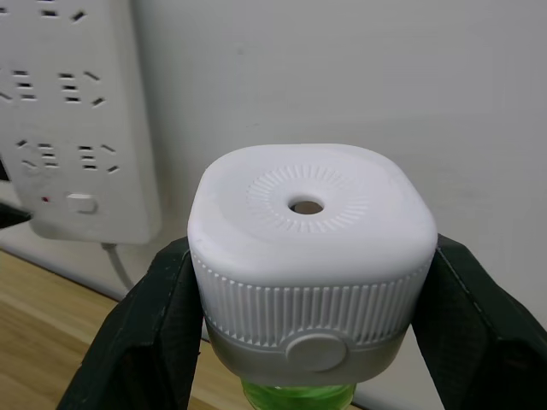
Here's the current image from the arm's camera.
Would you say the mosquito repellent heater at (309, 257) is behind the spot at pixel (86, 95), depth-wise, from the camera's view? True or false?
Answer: False.
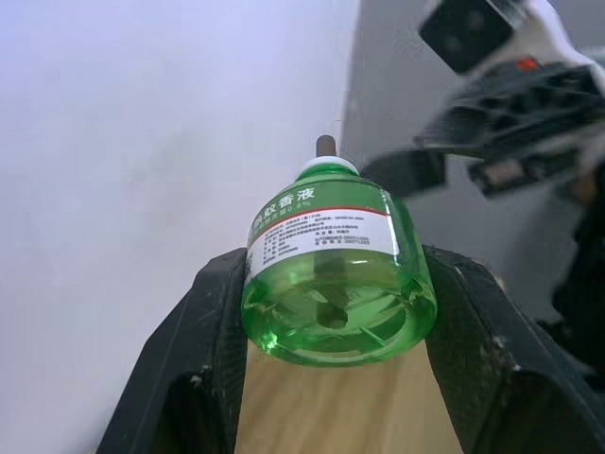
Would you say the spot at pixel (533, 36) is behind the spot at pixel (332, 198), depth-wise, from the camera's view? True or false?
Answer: True.
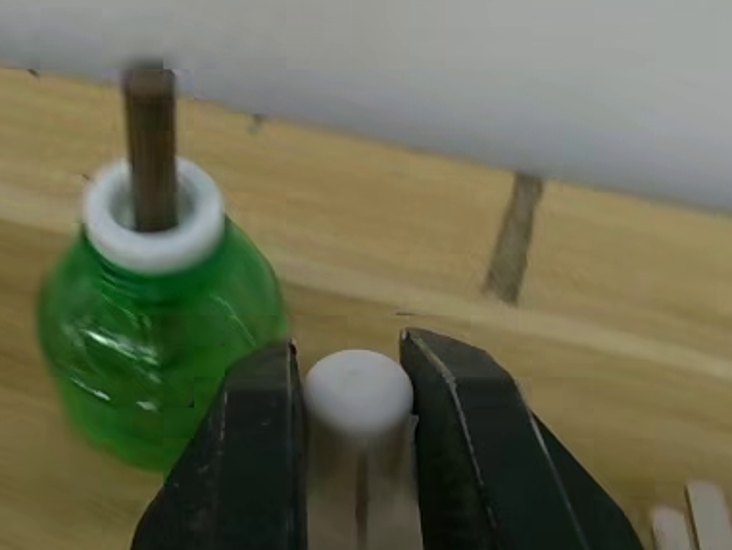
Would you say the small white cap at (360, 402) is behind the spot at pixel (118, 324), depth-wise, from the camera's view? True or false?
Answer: False.
